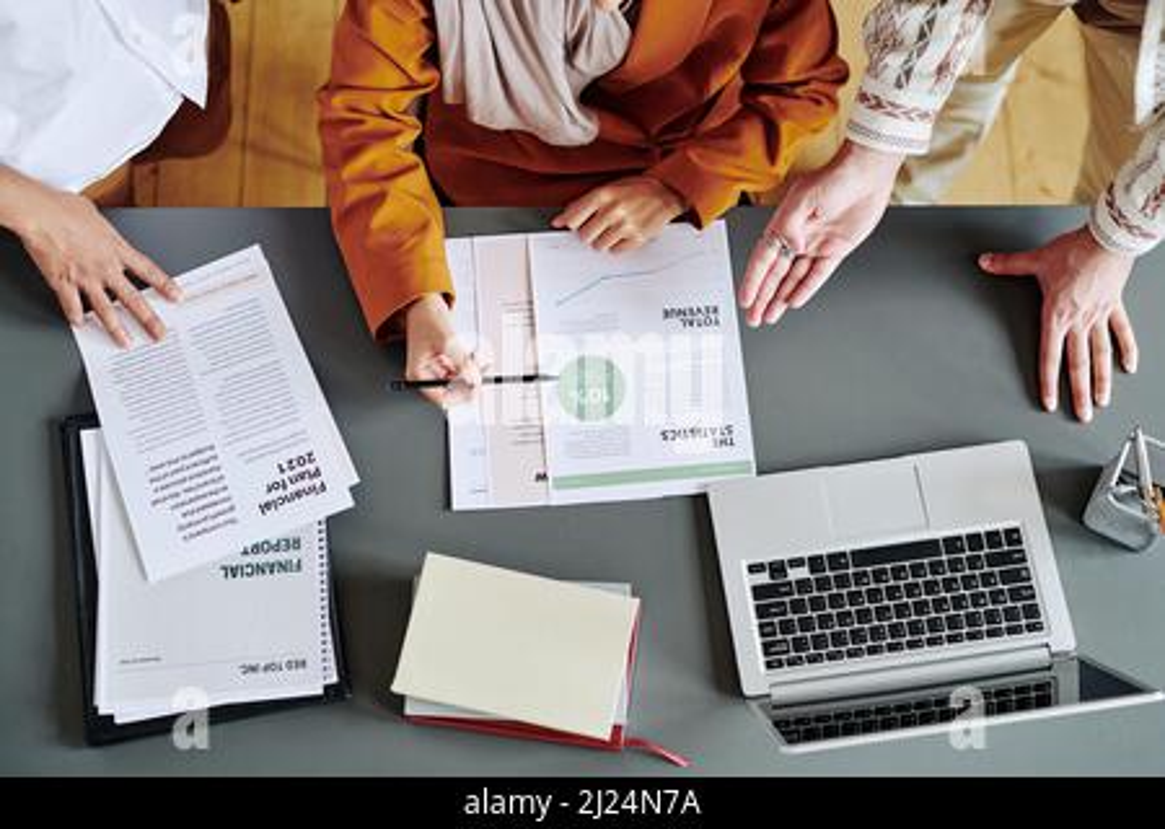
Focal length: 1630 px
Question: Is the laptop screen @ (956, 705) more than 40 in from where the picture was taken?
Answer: yes

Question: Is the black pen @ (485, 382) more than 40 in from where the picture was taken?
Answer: yes

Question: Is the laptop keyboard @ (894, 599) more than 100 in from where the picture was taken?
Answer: no

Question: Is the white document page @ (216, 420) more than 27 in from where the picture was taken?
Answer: yes

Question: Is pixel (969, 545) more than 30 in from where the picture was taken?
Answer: yes

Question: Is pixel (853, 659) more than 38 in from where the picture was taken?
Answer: yes

